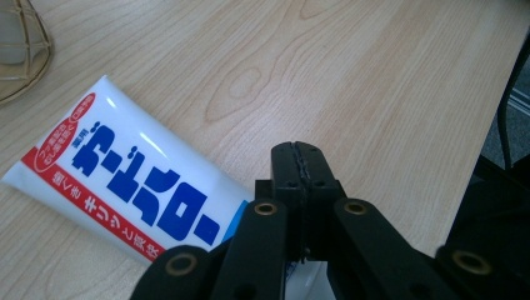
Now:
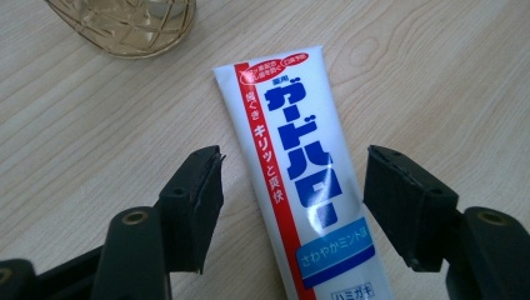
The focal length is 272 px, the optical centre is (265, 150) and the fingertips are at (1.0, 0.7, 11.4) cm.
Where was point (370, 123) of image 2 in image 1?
[255, 157]
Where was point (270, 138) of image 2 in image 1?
[105, 203]
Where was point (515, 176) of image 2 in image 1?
[412, 197]
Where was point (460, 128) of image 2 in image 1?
[352, 152]
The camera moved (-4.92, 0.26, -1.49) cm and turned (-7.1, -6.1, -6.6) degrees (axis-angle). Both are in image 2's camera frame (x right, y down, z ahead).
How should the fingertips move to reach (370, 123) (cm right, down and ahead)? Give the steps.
In image 1: (255, 157)
Lens distortion: small
With the camera's turn undone = (255, 157) rotated by (7.1, 6.1, 6.6) degrees = (285, 124)
Disparity in x = 285 - 370 = -85 px
Pixels from centre = 285 - 265 = 20 px
Depth = (focal length * move right - pixels from centre * move ahead) / disparity = (272 * (-4.92) - 20 * (-1.49)) / (-85) = (-1338.24 - (-29.8)) / (-85) = -1308.44 / (-85) = 15.4 cm
Right of the camera = (x - centre x) * depth / focal length = (370 - 265) * 15.4 / 272 = 5.9 cm
Down from the camera = (y - centre y) * depth / focal length = (123 - 150) * 15.4 / 272 = -1.5 cm
Offset = (right, down, depth) - fingertips = (5.9, -1.5, 15.4) - (1.0, 0.7, 11.4) = (4.9, -2.2, 4.0) cm
Between the fingers? no
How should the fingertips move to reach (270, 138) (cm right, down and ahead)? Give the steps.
In image 1: (105, 203)
Lens distortion: small
With the camera's turn undone = (105, 203) rotated by (7.1, 6.1, 6.6) degrees = (141, 151)
Disparity in x = 141 - 270 = -129 px
Pixels from centre = 141 - 265 = -124 px
Depth = (focal length * move right - pixels from centre * move ahead) / disparity = (272 * (-4.92) - (-124) * (-1.49)) / (-129) = (-1338.24 - 184.76) / (-129) = -1523 / (-129) = 11.8 cm
Right of the camera = (x - centre x) * depth / focal length = (270 - 265) * 11.8 / 272 = 0.2 cm
Down from the camera = (y - centre y) * depth / focal length = (138 - 150) * 11.8 / 272 = -0.5 cm
Offset = (right, down, depth) - fingertips = (0.2, -0.5, 11.8) - (1.0, 0.7, 11.4) = (-0.8, -1.2, 0.4) cm
Between the fingers? maybe
